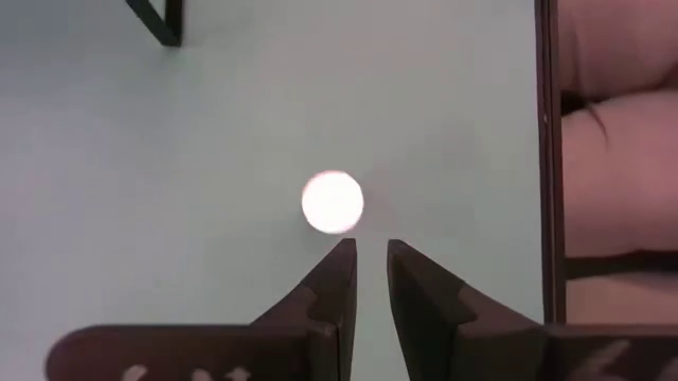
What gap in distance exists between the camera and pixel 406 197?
8.34 inches

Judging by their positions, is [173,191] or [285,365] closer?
[285,365]

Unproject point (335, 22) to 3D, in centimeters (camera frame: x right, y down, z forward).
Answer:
(-0.4, -10.8, 21.5)

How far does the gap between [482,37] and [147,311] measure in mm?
266

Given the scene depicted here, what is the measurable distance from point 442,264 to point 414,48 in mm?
138

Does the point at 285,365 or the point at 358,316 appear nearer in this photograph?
the point at 285,365

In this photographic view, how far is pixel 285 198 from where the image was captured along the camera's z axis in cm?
20.3

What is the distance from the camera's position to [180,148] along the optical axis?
0.20 m

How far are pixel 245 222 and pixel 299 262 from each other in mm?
39

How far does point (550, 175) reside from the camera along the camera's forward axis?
0.732 feet

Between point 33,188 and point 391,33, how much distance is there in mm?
226

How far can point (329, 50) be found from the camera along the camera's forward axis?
21.3cm

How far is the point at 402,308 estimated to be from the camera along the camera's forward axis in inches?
3.51

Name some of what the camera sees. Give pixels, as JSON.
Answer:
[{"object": "white-capped bottle", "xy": [334, 201]}]

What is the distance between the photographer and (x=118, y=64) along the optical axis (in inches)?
7.70

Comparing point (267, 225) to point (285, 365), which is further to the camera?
point (267, 225)

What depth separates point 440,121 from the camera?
0.718 feet

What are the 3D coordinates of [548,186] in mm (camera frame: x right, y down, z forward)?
(135, -5, 222)
